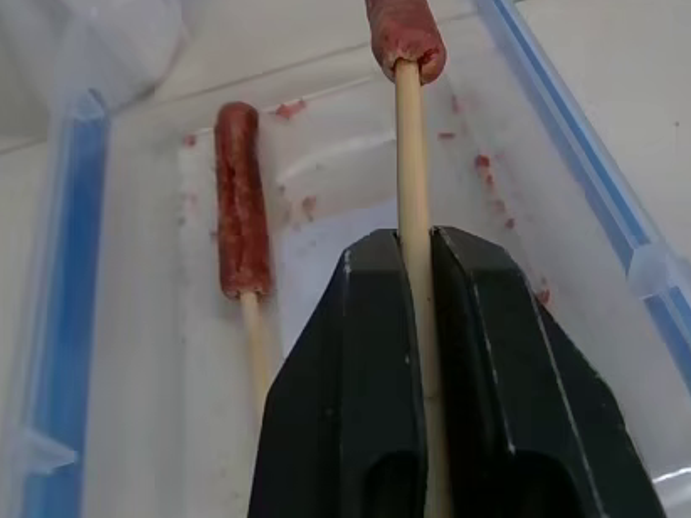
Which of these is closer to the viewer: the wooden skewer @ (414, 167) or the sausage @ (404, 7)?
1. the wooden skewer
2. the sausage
1. the wooden skewer
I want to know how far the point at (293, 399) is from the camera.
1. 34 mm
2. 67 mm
2. 67 mm
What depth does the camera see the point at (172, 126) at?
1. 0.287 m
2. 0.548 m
1. 0.287 m
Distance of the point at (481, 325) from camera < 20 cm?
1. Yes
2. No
1. Yes
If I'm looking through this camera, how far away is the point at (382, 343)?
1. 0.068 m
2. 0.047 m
1. 0.068 m
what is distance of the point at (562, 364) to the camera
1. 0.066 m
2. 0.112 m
1. 0.066 m
